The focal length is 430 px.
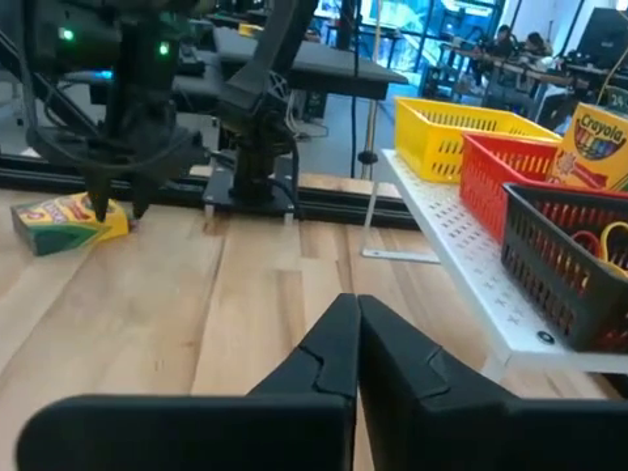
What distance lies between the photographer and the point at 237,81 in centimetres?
52.5

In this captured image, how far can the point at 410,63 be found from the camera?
391.3cm

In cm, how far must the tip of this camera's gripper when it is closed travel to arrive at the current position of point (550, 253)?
15.8

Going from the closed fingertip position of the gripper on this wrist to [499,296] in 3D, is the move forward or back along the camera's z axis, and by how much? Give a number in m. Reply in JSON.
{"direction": "forward", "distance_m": 0.140}

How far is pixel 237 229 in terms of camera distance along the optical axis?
0.551 m

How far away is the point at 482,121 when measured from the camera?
477mm

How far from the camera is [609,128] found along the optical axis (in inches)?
11.63

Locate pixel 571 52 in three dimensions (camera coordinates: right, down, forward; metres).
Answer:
(2.266, -1.608, 3.669)

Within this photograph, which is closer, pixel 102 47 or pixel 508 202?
pixel 508 202

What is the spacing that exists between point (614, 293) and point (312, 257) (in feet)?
1.188

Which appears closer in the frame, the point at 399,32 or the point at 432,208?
the point at 432,208

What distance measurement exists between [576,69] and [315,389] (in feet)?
14.681

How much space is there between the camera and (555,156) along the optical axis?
370 millimetres

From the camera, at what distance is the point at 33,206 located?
18.44 inches

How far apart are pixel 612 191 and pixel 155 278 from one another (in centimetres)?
40.4

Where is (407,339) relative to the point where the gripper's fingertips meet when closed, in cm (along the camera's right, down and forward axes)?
(0.5, 0.0, -3.1)

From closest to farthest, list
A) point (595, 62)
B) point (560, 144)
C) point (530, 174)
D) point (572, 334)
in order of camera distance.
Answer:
1. point (572, 334)
2. point (560, 144)
3. point (530, 174)
4. point (595, 62)

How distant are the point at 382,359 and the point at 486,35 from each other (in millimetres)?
4405

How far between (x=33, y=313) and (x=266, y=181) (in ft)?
1.029

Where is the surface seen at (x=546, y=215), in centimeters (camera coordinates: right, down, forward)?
(15.1, -1.3, 27.2)

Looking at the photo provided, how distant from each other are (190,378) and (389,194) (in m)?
0.452

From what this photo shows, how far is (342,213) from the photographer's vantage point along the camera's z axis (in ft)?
1.986

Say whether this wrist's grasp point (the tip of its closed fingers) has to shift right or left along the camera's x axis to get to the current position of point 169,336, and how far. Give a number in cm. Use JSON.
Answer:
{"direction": "left", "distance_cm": 13.8}

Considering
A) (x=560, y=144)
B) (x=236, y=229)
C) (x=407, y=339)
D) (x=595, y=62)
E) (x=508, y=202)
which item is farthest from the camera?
(x=595, y=62)

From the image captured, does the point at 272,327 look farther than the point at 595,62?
No

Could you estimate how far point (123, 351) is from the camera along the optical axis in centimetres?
34.8

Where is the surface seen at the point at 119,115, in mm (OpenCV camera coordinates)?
(-186, -115, 409)
